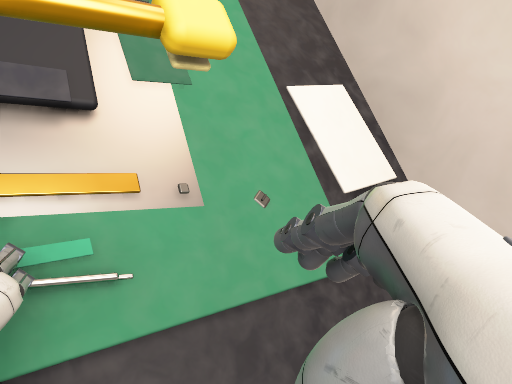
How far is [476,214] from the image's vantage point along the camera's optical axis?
1627 millimetres

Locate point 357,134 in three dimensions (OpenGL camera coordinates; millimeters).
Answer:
(210, 119, -864)

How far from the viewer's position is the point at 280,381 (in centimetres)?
52.0

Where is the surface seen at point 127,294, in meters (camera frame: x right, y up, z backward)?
(-0.142, -0.113, -0.462)

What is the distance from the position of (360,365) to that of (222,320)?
446 millimetres

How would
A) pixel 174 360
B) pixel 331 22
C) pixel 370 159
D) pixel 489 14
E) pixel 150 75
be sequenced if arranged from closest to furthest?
pixel 174 360 → pixel 150 75 → pixel 370 159 → pixel 489 14 → pixel 331 22

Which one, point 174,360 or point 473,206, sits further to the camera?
point 473,206

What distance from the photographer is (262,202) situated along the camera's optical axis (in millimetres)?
630

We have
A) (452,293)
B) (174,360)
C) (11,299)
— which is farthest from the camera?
(174,360)

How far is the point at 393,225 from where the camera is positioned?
0.115 metres

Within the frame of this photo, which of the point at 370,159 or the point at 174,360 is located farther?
the point at 370,159

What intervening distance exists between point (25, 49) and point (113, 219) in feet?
0.789

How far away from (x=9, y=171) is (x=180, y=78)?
0.297 metres

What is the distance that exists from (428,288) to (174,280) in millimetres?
438

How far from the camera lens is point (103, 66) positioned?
592 mm

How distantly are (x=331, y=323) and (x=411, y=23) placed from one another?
61.78 inches

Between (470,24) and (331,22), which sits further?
(331,22)

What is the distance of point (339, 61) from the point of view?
98.0 centimetres

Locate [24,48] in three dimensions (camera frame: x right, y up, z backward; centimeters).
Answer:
(-28.6, 17.8, -51.6)

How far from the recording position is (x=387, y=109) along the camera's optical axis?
1892 millimetres

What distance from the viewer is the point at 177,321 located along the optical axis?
0.478 meters

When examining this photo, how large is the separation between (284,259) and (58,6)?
0.442 metres

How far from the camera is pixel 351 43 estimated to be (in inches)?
79.27
